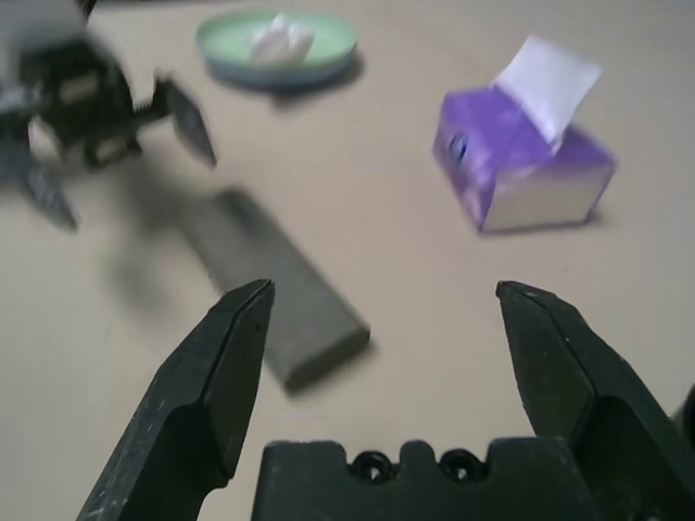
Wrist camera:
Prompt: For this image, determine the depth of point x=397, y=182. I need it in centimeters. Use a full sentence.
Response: Looking through the camera, point x=397, y=182 is about 37.4 centimeters away.

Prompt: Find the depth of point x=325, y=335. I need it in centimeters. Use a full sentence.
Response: From the viewpoint of this photo, point x=325, y=335 is 24.1 centimeters away.

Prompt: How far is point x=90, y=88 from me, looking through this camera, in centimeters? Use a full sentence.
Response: Point x=90, y=88 lies at roughly 22.8 centimeters from the camera.

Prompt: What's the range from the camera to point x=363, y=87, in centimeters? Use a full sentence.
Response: In this image, the depth of point x=363, y=87 is roughly 48.9 centimeters.

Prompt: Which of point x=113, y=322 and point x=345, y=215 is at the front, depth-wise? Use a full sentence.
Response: Between point x=113, y=322 and point x=345, y=215, the one that comes first in depth is point x=113, y=322.

